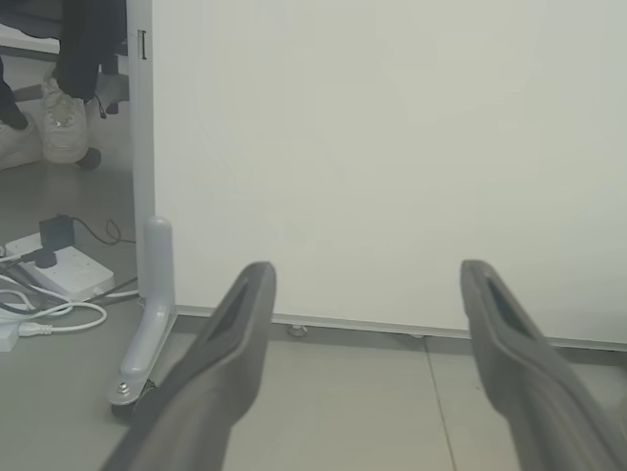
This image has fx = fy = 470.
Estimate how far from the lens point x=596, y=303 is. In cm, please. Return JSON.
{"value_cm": 82.0}
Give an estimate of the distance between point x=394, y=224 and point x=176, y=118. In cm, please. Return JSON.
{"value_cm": 35.4}
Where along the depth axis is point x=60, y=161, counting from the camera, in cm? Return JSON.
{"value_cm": 131.5}
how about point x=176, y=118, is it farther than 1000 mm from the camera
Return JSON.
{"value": false}
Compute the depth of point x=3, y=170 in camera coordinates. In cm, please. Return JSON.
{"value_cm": 136.8}
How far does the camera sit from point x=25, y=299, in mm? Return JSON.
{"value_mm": 893}
